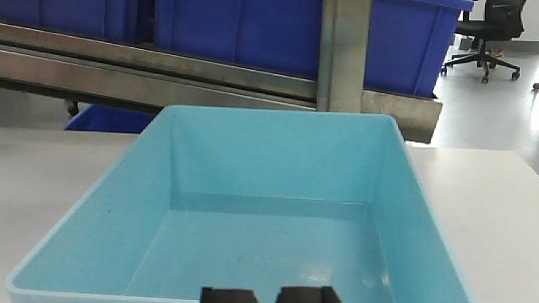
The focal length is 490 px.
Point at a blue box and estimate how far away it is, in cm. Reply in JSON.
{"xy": [254, 164], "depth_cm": 54.5}
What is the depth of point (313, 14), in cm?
71.1
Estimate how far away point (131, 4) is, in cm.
73.5
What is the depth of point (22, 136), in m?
0.719
